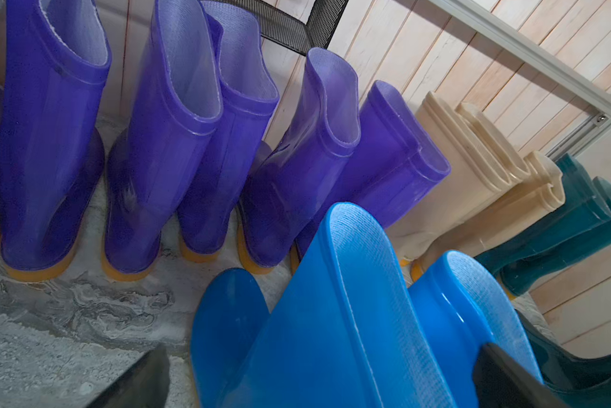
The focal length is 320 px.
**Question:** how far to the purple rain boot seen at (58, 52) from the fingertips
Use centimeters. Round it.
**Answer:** About 22cm straight-line.

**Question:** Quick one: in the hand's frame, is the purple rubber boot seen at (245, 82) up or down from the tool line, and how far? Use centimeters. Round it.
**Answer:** Shift 3cm up.

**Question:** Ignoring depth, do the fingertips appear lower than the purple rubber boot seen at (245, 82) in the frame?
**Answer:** Yes.

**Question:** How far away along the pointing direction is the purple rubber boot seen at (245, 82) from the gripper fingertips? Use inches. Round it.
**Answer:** 8in along the approach axis.

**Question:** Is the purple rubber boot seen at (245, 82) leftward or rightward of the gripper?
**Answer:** Easy: left.

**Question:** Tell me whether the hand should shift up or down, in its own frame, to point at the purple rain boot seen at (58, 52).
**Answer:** Shift up.

